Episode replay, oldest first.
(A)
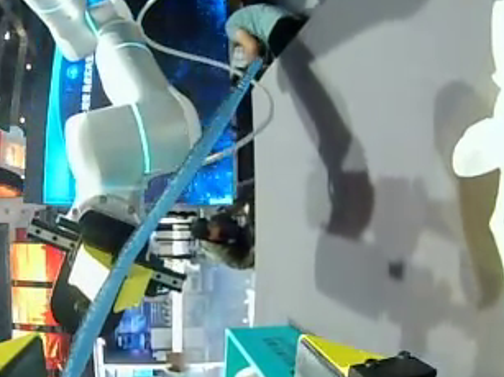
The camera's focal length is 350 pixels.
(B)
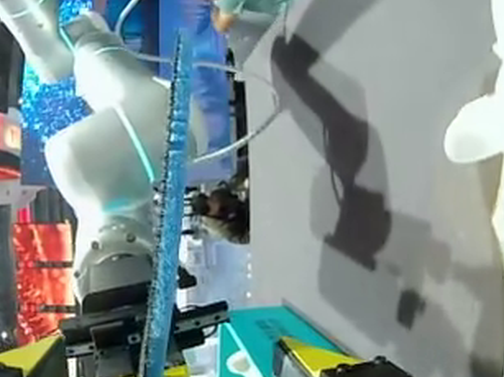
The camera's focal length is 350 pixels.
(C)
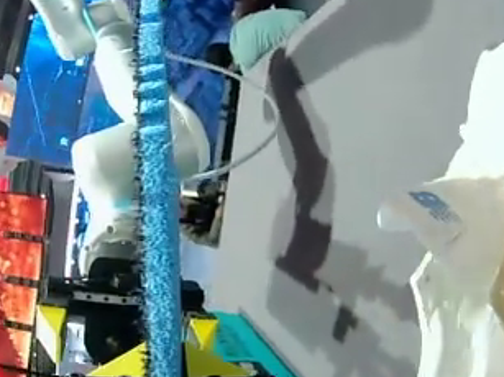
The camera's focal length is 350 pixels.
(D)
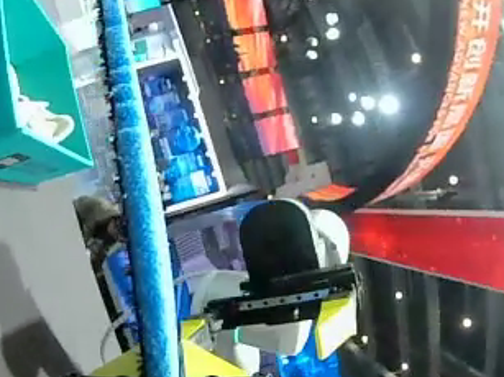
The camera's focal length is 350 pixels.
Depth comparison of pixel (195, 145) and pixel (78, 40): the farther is pixel (195, 145).
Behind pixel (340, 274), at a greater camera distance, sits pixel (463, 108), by 3.52 meters.
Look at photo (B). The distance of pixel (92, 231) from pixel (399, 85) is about 0.36 meters.
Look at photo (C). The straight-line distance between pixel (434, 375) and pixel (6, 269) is 7.00 meters.
